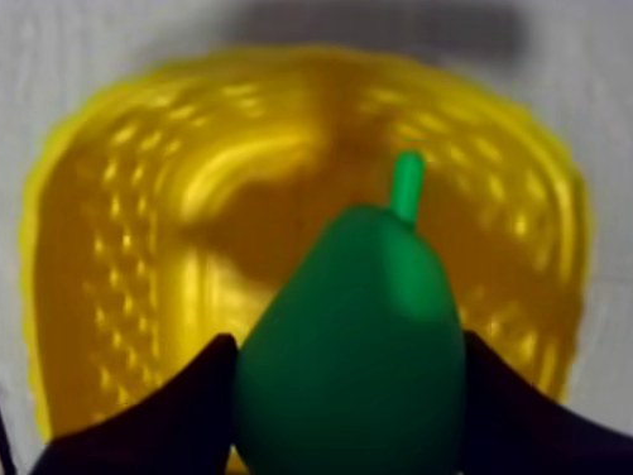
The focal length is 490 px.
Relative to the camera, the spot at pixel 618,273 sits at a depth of 24.5 centimeters.
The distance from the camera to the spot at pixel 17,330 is 24.1 centimeters.
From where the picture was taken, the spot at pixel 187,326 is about 23.5 centimeters away.
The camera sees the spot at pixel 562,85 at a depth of 22.8 centimeters.
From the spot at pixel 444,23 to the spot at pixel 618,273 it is 17.2 centimeters.
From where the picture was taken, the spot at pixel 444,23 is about 22.3 centimeters away.
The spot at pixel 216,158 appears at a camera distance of 22.5 centimeters.
